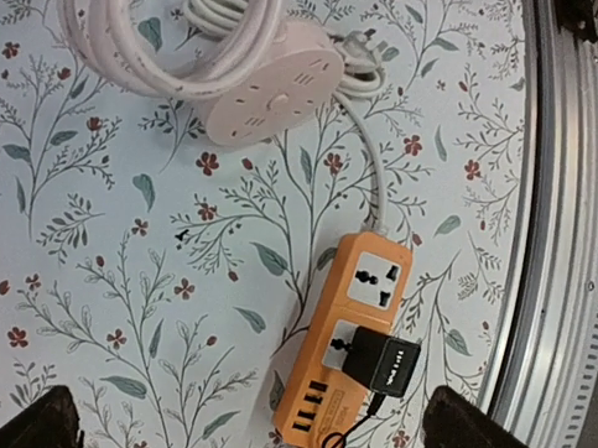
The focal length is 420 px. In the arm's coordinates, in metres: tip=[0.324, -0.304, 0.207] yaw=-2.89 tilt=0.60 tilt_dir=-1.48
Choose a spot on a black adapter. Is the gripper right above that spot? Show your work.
Black adapter: pixel (381, 360)
Where the gripper would land: (219, 317)
Gap right in the image ≈ 0.090 m
Gap up in the image ≈ -0.019 m
Image right, in the arm's axes = (cos(yaw), sin(yaw)) = (cos(-2.89), sin(-2.89)) = (-0.969, -0.249)
Image up, in the arm's axes = (-sin(yaw), cos(yaw)) = (0.249, -0.969)
Move = gap right · image right + gap up · image up = 0.090 · (-0.969, -0.249) + (-0.019) · (0.249, -0.969) = (-0.092, -0.004) m
Goal = tip + move = (0.324, -0.304) + (-0.092, -0.004) = (0.232, -0.308) m
Distance to move = √((-0.092)² + (-0.004)²) = 0.092 m
Lined up (within 0.02 m)? 0.092 ≥ 0.02, so no
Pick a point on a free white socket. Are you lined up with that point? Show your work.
Free white socket: pixel (301, 69)
Where the gripper would land: (219, 317)
Gap right in the image ≈ 0.037 m
Gap up in the image ≈ 0.138 m
Image right, in the arm's axes = (cos(yaw), sin(yaw)) = (cos(-2.89), sin(-2.89)) = (-0.969, -0.249)
Image up, in the arm's axes = (-sin(yaw), cos(yaw)) = (0.249, -0.969)
Move = gap right · image right + gap up · image up = 0.037 · (-0.969, -0.249) + 0.138 · (0.249, -0.969) = (-0.001, -0.143) m
Goal = tip + move = (0.324, -0.304) + (-0.001, -0.143) = (0.323, -0.447) m
Distance to move = √((-0.001)² + (-0.143)²) = 0.143 m
Lined up (within 0.02 m)? 0.143 ≥ 0.02, so no
